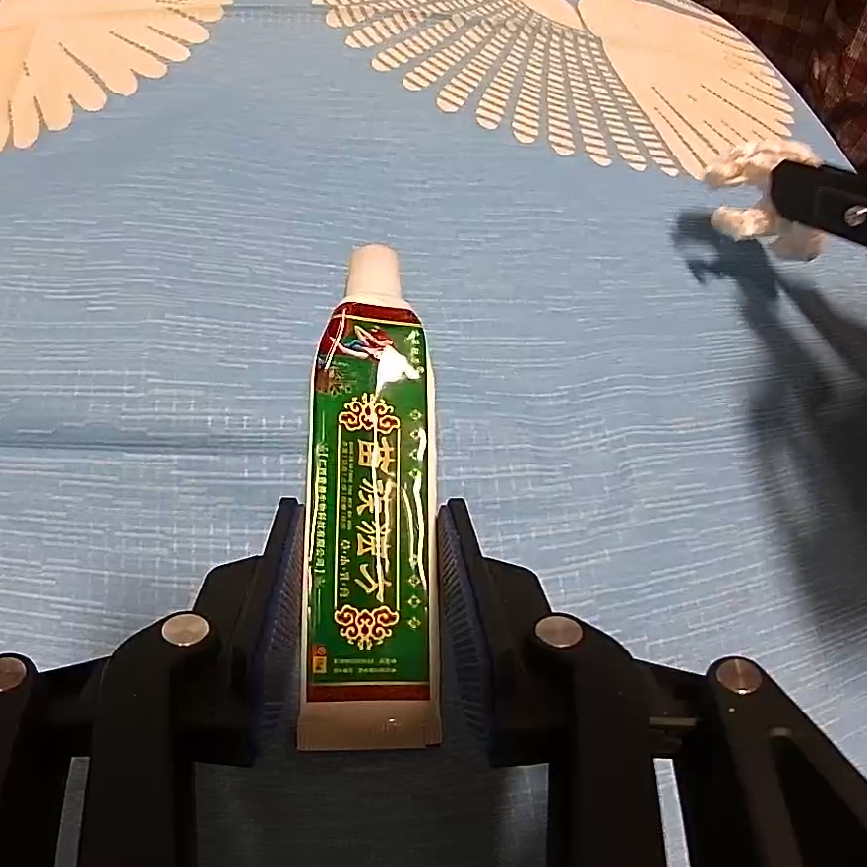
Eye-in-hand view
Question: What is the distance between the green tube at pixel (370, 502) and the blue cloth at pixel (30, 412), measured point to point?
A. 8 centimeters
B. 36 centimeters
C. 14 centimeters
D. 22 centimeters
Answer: A

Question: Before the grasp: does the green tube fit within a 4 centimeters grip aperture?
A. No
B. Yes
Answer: B

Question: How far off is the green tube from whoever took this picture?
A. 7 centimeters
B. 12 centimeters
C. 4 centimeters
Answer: B

